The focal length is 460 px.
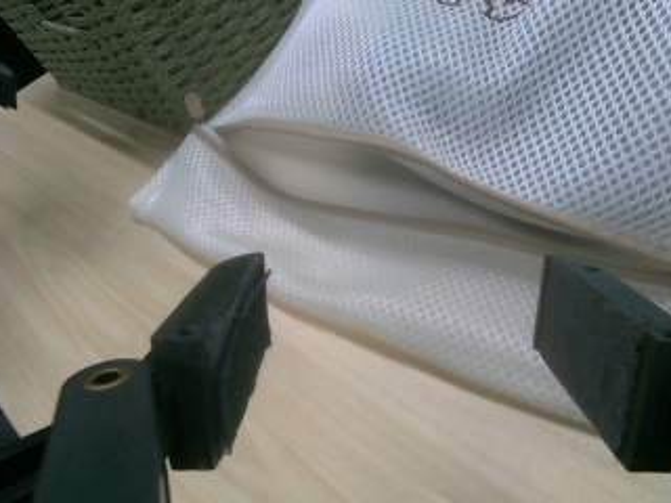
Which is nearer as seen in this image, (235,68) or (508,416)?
(508,416)

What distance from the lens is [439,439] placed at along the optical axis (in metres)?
0.170

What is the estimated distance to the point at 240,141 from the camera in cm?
27.9

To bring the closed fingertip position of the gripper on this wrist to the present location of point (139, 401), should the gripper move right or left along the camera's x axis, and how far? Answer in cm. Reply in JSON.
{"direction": "left", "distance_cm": 4.1}

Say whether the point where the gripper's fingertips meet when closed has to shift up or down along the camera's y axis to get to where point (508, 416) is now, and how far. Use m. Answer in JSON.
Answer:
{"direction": "down", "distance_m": 0.055}

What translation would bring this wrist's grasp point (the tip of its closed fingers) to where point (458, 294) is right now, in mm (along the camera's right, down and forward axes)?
(39, 12, 84)

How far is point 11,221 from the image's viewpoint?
356mm

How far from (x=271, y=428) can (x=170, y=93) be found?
237 mm

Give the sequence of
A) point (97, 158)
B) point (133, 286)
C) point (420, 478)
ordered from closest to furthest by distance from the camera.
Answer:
point (420, 478) → point (133, 286) → point (97, 158)

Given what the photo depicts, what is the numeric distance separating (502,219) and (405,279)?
0.171 ft

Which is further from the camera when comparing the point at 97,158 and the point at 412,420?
the point at 97,158

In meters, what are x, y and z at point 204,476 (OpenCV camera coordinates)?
(-0.054, 0.094, 0.192)

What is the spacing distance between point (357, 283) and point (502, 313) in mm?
68

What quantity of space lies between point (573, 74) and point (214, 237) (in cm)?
19.9

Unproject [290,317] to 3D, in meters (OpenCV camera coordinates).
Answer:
(-0.022, 0.032, 0.226)

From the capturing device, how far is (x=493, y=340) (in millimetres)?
179

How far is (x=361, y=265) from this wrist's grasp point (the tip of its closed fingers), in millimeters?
112

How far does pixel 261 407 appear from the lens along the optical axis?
202mm

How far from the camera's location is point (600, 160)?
6.82 inches

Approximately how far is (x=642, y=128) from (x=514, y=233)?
6.4 centimetres

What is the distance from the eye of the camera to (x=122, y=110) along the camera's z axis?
1.332 ft

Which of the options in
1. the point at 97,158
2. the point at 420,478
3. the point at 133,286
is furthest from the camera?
the point at 97,158

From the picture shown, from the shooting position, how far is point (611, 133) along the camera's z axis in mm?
173

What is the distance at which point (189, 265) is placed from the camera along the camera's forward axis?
0.271m

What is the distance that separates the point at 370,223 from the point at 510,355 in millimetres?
97

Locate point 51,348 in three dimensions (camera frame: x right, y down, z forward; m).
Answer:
(-0.159, 0.055, 0.263)

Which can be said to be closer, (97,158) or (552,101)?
(552,101)
